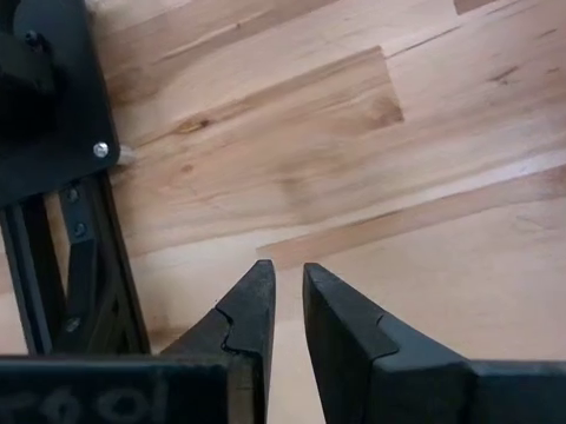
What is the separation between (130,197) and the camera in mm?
238

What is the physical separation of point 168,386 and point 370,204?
18.5 cm

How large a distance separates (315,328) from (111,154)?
0.572 ft

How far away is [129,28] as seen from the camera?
24.0 centimetres

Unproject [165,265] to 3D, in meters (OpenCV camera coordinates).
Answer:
(-0.073, 0.033, 0.233)

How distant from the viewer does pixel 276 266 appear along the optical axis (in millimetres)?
219

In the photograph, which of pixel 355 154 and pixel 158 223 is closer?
pixel 355 154

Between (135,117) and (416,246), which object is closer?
(416,246)

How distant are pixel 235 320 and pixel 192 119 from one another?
185mm

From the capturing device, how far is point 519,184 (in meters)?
0.195

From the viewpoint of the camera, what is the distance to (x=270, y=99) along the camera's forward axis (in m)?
0.221

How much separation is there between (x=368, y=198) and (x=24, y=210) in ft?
0.702

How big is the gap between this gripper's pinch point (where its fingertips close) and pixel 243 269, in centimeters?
11.7

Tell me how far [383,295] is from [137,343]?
14.6cm

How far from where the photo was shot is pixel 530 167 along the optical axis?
0.194m

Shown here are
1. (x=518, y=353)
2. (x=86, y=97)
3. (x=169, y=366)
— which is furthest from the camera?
(x=86, y=97)

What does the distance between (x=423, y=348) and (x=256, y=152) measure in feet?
0.569

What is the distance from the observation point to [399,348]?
6.2cm

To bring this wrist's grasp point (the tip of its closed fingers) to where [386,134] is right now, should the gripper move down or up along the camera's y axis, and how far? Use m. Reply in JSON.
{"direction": "up", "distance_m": 0.061}

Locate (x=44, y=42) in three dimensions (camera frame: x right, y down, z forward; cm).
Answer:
(-14.6, -10.4, 22.3)

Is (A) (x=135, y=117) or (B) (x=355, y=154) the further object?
(A) (x=135, y=117)

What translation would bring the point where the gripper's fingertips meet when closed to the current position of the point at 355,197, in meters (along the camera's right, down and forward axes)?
(0.036, -0.028, 0.101)

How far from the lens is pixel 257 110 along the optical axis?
22.3cm

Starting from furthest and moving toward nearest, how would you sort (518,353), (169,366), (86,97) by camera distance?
(86,97) → (518,353) → (169,366)

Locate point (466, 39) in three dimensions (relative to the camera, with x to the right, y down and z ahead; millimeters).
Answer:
(93, -88, 201)

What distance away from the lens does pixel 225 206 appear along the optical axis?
225 millimetres

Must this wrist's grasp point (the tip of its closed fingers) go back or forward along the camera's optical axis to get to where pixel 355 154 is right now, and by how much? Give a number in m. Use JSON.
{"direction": "forward", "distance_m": 0.101}
